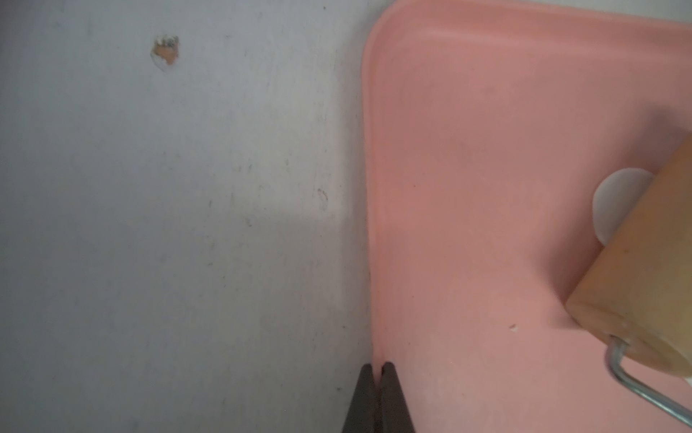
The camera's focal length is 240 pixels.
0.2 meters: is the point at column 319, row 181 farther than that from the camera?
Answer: no
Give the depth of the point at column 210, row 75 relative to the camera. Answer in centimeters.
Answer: The depth is 10.1 centimeters.
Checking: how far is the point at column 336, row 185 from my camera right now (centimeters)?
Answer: It's about 10.5 centimeters away.
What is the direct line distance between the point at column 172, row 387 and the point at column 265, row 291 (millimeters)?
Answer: They're about 45 millimeters apart.
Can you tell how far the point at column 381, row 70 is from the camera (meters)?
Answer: It's 0.114 meters away.
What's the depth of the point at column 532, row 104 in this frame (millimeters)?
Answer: I'd estimate 124 millimeters.
